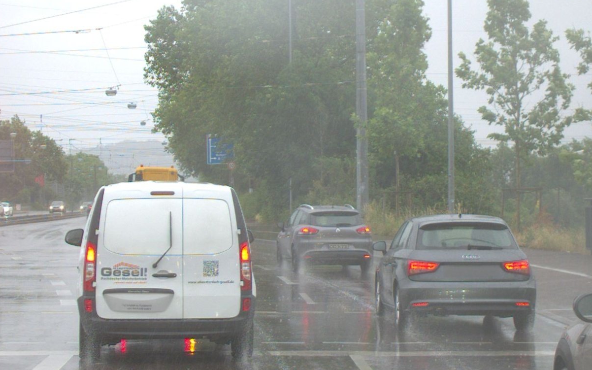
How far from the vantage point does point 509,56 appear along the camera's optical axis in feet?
159

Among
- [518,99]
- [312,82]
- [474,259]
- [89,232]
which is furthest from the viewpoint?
[312,82]

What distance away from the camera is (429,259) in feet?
65.6

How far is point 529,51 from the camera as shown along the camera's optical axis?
162 ft

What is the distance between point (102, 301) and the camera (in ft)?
52.4

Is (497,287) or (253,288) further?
(497,287)

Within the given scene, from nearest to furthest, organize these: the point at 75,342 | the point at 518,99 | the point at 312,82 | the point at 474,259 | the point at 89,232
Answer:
the point at 75,342
the point at 89,232
the point at 474,259
the point at 518,99
the point at 312,82

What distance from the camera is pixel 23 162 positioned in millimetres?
15767

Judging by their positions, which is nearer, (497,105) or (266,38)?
(497,105)

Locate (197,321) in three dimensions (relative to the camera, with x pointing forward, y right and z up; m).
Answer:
(16.00, -0.93, -1.29)

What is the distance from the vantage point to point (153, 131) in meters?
16.0

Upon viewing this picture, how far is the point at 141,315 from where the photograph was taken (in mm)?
15967

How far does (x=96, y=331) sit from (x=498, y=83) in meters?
34.1

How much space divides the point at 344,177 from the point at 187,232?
60070 millimetres

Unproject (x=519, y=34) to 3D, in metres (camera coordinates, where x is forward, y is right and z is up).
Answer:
(49.50, 6.52, 4.35)

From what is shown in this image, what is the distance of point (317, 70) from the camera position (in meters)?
76.7

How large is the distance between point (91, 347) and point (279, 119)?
6148 centimetres

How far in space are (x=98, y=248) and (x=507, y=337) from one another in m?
5.75

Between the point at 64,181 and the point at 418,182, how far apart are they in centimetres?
5318

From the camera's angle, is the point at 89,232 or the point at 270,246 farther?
the point at 89,232

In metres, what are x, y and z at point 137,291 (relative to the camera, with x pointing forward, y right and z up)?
(15.98, -1.51, -1.00)

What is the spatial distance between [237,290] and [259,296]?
25cm

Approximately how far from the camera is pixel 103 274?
1599cm
